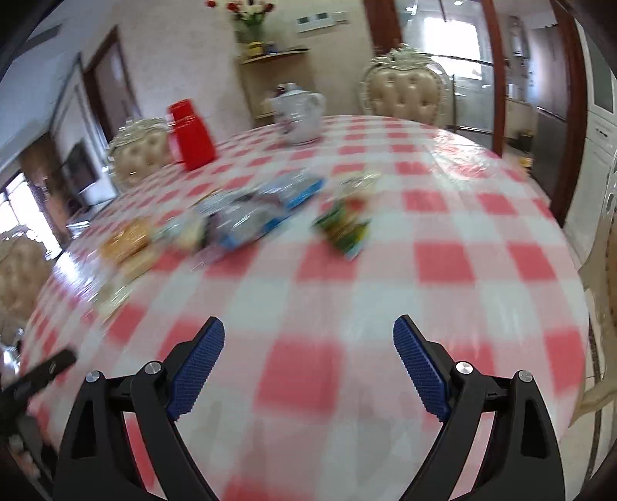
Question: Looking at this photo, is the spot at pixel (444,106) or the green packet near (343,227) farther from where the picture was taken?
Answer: spot at pixel (444,106)

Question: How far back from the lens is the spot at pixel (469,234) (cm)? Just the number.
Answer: 21.5

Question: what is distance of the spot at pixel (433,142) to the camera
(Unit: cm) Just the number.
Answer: 45.1

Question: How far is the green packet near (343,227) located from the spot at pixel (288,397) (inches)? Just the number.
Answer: 6.1

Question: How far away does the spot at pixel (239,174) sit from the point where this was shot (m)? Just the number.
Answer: 0.489

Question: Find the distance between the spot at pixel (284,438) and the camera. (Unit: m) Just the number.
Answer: 0.115

